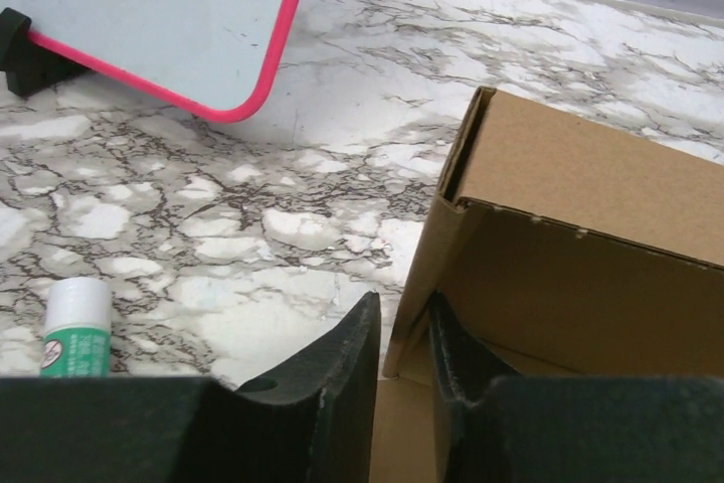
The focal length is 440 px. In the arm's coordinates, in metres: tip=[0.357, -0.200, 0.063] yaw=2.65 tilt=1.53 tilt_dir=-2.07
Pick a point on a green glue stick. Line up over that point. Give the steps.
Green glue stick: pixel (77, 324)
Going straight down, the gripper lands at: (403, 301)
Gap right in the image ≈ -0.114 m
Gap up in the image ≈ -0.003 m
Image right, in the arm's axes = (cos(yaw), sin(yaw)) = (cos(2.65), sin(2.65)) = (-0.882, 0.472)
Image up, in the arm's axes = (-sin(yaw), cos(yaw)) = (-0.472, -0.882)
Move = gap right × image right + gap up × image up = -0.114 × (-0.882, 0.472) + (-0.003) × (-0.472, -0.882) = (0.102, -0.051) m
Goal = tip + move = (0.357, -0.200) + (0.102, -0.051) = (0.459, -0.251) m
Length of the move = √(0.102² + (-0.051)²) = 0.114 m
Lined up before the move (within 0.02 m)? 0.114 ≥ 0.02, so no
